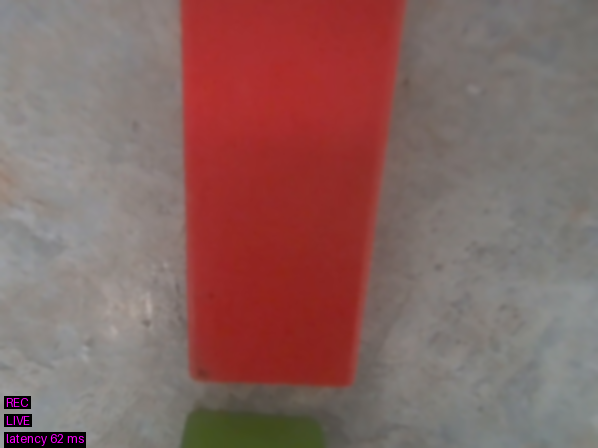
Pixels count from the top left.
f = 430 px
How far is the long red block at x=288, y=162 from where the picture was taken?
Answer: 63 mm
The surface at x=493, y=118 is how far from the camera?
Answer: 80 mm
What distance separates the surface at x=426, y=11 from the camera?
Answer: 76 mm
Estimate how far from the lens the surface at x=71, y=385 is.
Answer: 90 mm
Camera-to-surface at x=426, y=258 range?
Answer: 86 mm
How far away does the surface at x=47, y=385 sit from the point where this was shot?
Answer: 89 mm
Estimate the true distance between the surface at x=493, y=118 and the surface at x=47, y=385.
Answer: 105 mm
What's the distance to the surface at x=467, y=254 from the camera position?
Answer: 86 mm
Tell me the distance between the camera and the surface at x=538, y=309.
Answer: 90 mm
